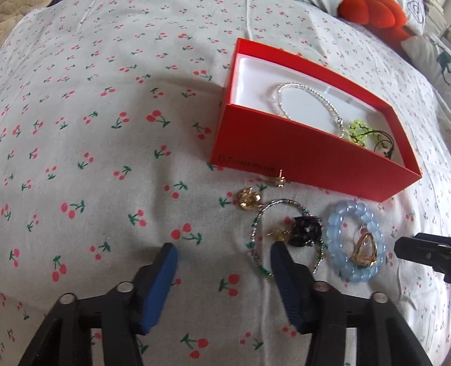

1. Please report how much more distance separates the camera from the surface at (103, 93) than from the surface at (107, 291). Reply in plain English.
The range offset of the surface at (103, 93) beyond the surface at (107, 291) is 53 mm.
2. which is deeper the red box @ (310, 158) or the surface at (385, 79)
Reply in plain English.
Between the red box @ (310, 158) and the surface at (385, 79), the more distant from the lens is the surface at (385, 79).
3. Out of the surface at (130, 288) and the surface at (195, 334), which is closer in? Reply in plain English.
Looking at the surface at (130, 288) and the surface at (195, 334), what sits nearer the lens is the surface at (130, 288).
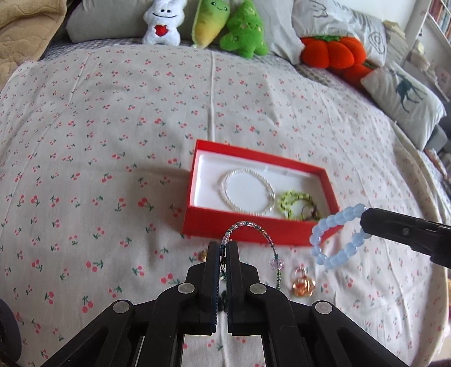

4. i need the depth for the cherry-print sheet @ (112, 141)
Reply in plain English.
The camera is separated from the cherry-print sheet @ (112, 141) by 271 mm.
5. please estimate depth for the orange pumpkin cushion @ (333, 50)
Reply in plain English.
Along the camera's viewing axis, the orange pumpkin cushion @ (333, 50) is 624 mm out.
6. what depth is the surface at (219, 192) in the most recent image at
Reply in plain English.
The photo places the surface at (219, 192) in the most recent image at a depth of 223 mm.
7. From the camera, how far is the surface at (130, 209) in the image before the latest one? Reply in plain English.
The distance from the camera to the surface at (130, 209) in the image before the latest one is 120 mm.
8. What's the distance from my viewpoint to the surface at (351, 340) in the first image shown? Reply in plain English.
Seen from the camera, the surface at (351, 340) in the first image shown lies at a depth of 102 mm.
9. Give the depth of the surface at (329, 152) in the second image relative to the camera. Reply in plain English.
The z-distance from the camera to the surface at (329, 152) in the second image is 377 mm.
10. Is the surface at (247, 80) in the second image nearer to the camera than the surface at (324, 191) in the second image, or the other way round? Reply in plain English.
In the depth comparison of the surface at (324, 191) in the second image and the surface at (247, 80) in the second image, the closer one is the surface at (324, 191) in the second image.
